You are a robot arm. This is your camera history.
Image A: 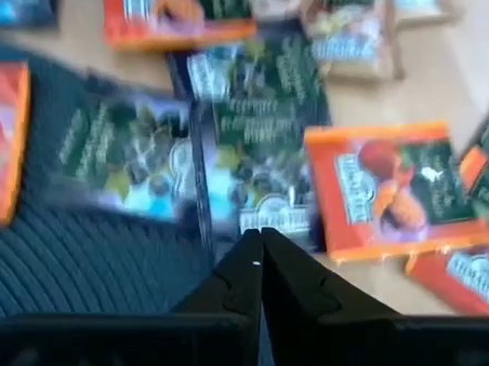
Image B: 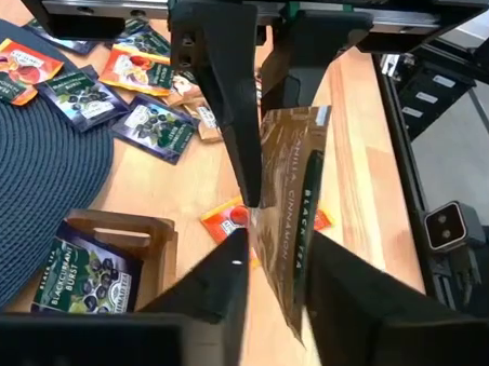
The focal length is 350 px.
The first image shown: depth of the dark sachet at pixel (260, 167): 6.2 inches
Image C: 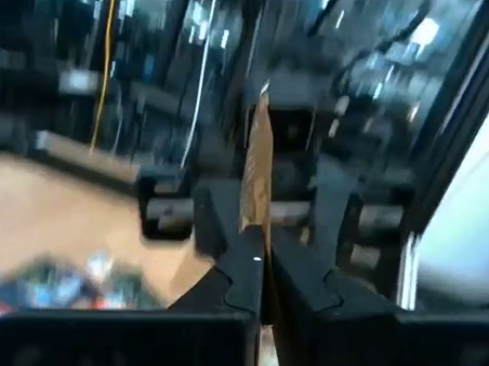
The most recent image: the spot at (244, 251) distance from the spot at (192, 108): 39.9 inches
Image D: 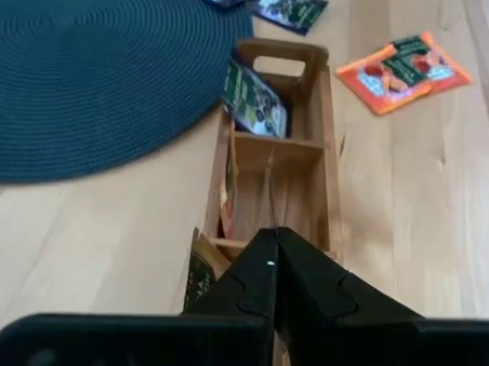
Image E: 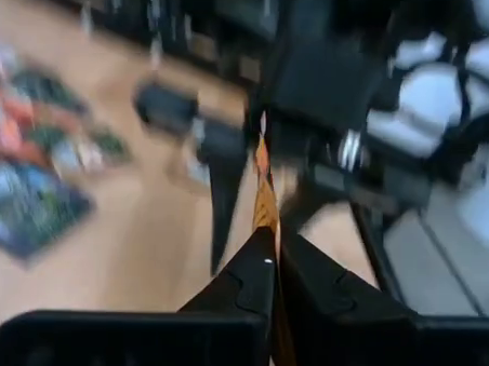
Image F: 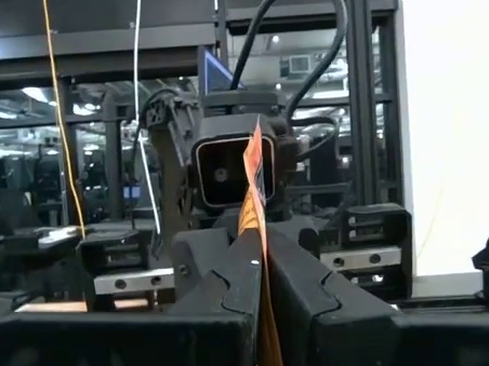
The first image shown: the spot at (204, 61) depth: 6.9 inches
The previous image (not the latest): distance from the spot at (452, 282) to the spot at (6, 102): 79.3 inches
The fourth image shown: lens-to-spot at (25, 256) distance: 8.8 inches
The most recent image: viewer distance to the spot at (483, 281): 26.0 inches
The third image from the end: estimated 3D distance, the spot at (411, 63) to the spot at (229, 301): 14.8 inches
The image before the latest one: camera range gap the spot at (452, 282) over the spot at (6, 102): 58.5 inches
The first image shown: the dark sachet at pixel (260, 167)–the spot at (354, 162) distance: 1.9 inches
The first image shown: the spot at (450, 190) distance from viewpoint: 6.8 inches
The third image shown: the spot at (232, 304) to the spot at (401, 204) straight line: 8.6 inches
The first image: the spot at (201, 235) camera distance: 6.0 inches
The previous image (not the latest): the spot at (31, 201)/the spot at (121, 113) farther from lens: the spot at (121, 113)
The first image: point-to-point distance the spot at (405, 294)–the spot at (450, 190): 2.2 inches
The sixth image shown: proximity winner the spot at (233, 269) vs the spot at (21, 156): the spot at (233, 269)
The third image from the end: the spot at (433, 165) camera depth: 12.0 inches
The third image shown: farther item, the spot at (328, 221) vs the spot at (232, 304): the spot at (328, 221)
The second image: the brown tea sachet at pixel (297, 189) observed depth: 3.7 inches
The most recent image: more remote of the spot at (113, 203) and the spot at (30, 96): the spot at (30, 96)
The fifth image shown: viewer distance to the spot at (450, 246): 82.9 inches
